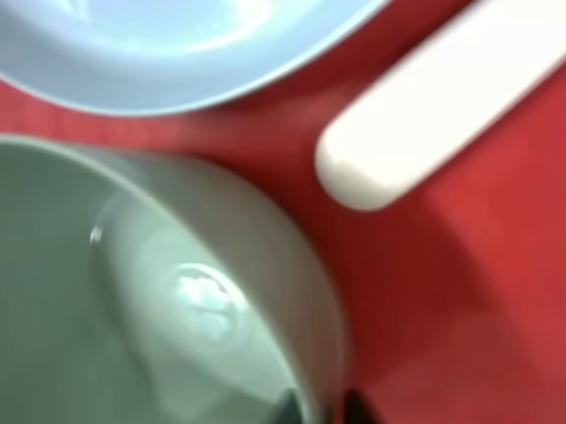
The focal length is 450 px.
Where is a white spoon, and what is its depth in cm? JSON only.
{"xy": [433, 103], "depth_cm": 9.0}
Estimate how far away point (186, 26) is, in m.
0.11
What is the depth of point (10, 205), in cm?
11.6
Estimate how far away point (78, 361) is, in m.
0.14
